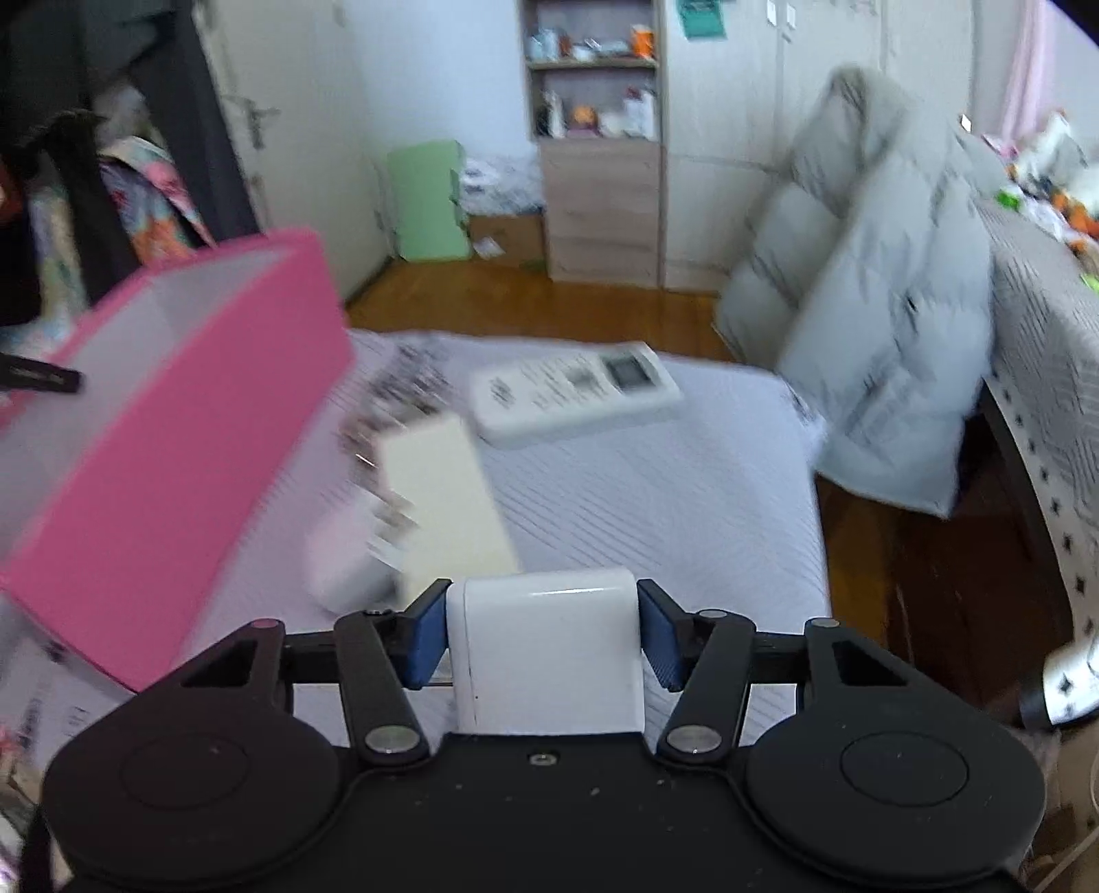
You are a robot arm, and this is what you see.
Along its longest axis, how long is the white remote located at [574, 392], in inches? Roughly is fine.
around 5 in
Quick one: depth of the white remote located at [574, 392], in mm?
I'd estimate 293 mm.
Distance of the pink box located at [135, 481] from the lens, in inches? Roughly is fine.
7 in.
